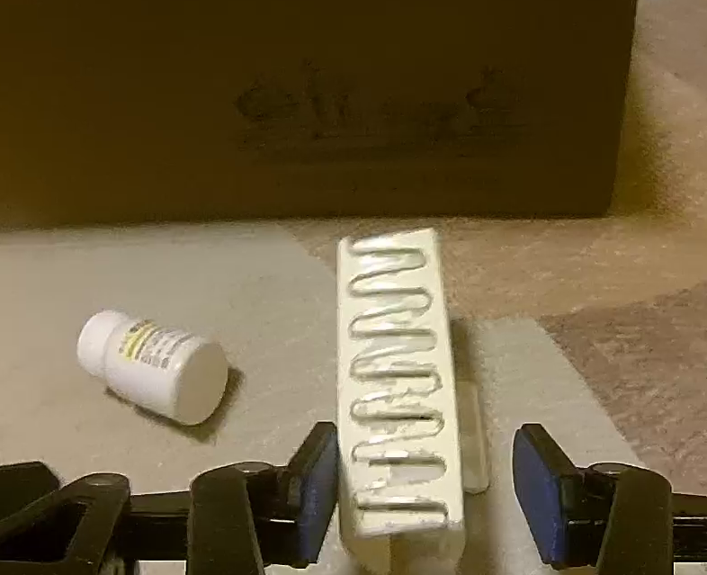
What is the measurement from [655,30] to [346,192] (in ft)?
0.596

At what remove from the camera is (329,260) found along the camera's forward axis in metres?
0.242

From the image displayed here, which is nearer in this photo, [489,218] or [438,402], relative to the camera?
[438,402]

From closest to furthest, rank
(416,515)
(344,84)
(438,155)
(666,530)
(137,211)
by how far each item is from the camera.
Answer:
(666,530)
(416,515)
(344,84)
(438,155)
(137,211)

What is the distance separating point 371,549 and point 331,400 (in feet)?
0.303

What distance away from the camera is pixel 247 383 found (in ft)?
0.719

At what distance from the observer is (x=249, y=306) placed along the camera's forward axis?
237 mm

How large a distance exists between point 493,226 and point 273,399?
9.8 centimetres

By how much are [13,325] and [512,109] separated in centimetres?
21.1

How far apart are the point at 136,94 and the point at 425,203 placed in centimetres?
10.7

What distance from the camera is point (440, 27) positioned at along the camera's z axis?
17.5 cm

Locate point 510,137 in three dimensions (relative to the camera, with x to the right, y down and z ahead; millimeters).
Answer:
(49, -47, 205)

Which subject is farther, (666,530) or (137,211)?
(137,211)

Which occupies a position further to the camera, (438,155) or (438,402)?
(438,155)

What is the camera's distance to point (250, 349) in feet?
0.742

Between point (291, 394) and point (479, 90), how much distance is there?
111 millimetres

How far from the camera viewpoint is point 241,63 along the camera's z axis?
7.66 inches

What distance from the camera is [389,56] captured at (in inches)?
7.30

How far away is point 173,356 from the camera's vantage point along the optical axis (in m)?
0.196

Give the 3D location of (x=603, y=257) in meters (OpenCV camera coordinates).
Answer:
(0.085, -0.010, 0.220)

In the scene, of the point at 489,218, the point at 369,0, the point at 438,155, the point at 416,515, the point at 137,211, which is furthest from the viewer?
the point at 137,211

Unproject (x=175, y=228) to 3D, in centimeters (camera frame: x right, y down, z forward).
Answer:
(-7.2, -2.4, 26.7)

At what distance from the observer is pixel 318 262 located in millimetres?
242
